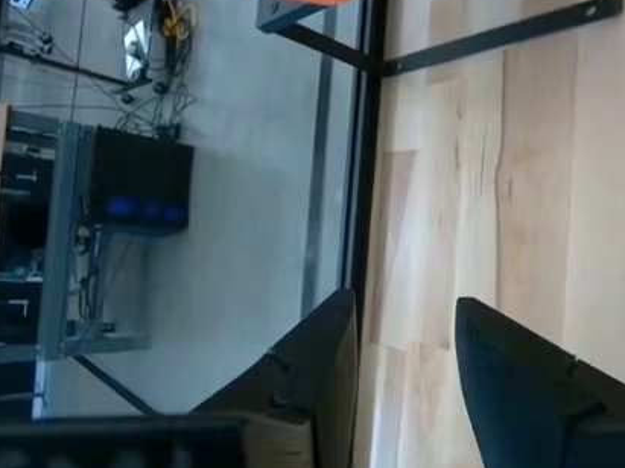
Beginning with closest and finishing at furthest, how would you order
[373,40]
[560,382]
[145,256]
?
[560,382], [373,40], [145,256]

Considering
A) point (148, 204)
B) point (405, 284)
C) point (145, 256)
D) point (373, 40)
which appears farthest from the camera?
point (145, 256)

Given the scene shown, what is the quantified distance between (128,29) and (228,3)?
3.016 feet

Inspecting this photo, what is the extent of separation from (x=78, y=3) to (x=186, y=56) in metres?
1.45

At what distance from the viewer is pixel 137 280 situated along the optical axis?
3.08m

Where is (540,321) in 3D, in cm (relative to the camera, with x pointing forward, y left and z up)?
(31.7, -15.4, -5.9)

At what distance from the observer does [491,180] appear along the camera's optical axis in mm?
355

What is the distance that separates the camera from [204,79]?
2663 millimetres

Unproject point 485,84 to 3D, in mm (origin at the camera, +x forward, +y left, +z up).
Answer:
(365, -133, 115)

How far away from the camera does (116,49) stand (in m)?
3.28

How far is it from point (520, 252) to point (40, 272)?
2.89m

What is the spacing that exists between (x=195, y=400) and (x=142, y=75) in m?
1.83

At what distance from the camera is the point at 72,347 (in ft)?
8.91

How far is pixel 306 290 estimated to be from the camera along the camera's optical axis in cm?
185.5

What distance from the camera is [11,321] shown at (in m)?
2.61

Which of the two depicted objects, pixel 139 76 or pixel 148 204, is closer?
pixel 148 204

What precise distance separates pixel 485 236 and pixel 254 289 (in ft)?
5.97

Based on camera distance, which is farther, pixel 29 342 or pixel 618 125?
pixel 29 342

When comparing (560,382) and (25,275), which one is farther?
(25,275)

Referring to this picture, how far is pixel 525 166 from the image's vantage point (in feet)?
1.10

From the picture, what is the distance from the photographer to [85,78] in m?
3.29

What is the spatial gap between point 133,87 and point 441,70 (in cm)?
296.8

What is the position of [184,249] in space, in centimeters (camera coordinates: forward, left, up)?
(265.5, 65.8, -8.3)
